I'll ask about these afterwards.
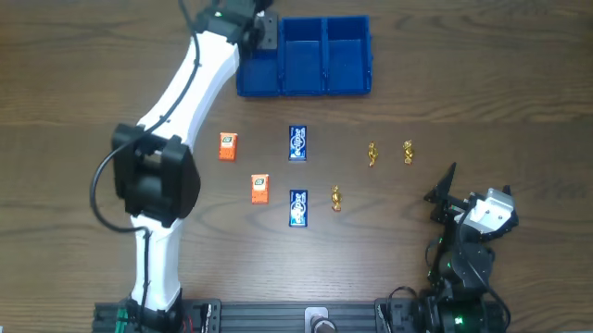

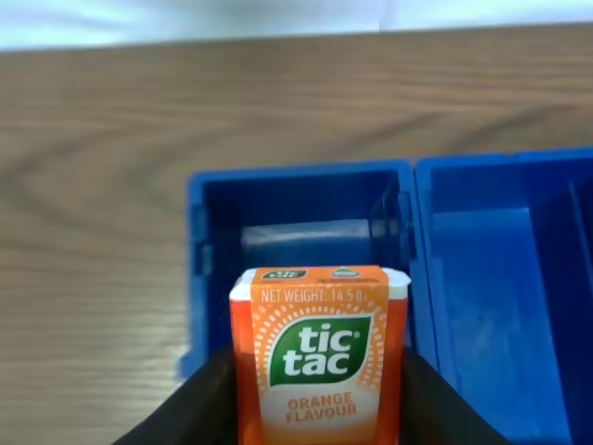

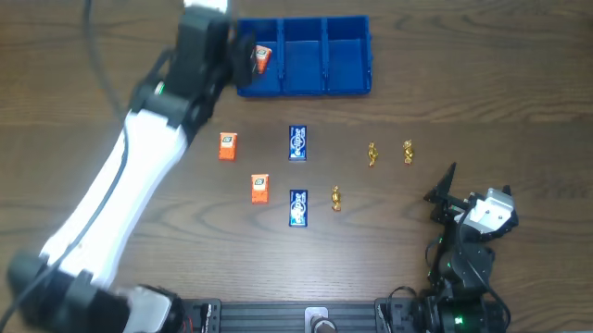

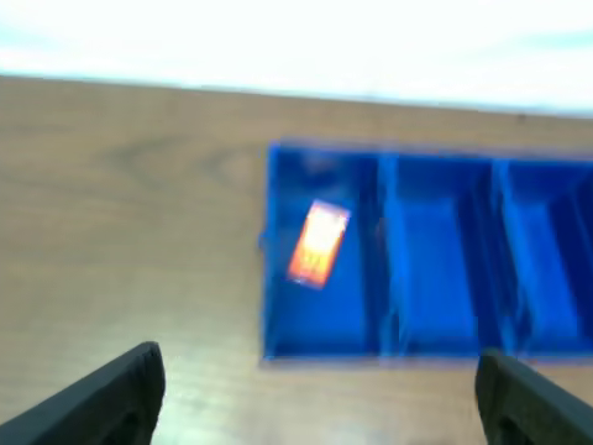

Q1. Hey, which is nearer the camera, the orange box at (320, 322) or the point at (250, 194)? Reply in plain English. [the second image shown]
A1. The orange box at (320, 322), by the look of it.

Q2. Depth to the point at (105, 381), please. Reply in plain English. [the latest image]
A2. 7.9 centimeters from the camera.

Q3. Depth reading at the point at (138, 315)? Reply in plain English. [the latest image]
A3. Close to 33.9 centimeters.

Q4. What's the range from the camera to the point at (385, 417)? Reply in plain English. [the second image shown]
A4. Somewhere near 6.5 centimeters.

